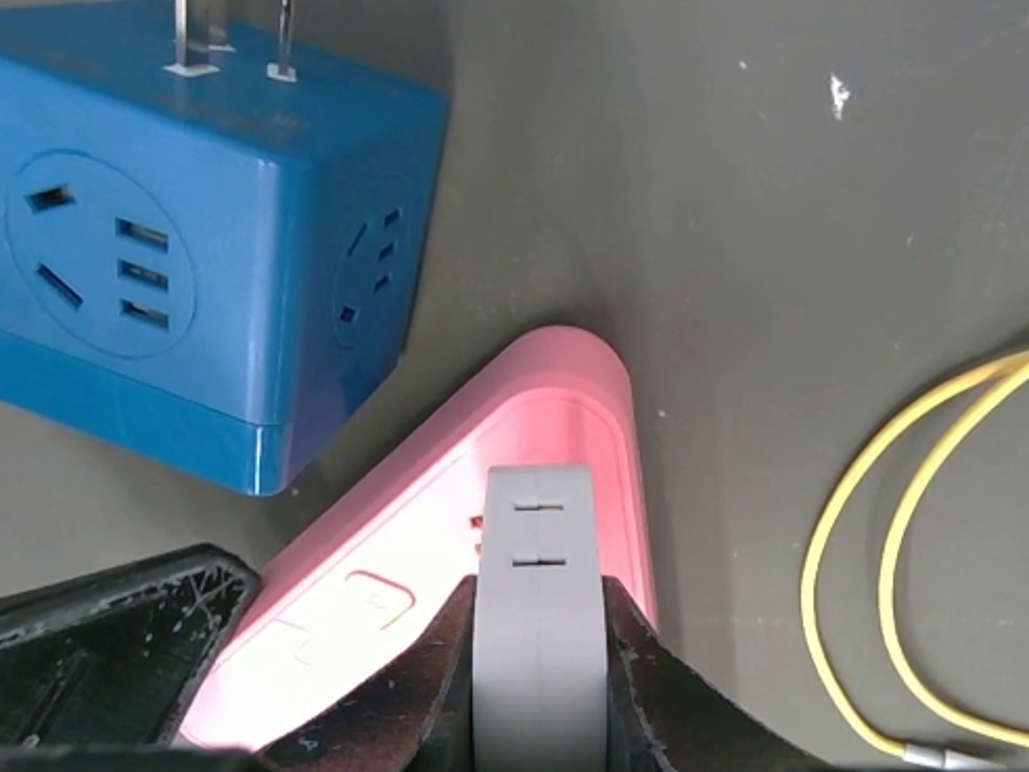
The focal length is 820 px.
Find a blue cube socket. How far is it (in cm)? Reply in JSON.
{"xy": [187, 254], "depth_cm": 11.5}
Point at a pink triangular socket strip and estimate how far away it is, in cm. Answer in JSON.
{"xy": [360, 586], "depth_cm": 17.2}
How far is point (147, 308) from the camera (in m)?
0.12
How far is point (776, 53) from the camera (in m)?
0.14
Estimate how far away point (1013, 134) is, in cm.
13.6
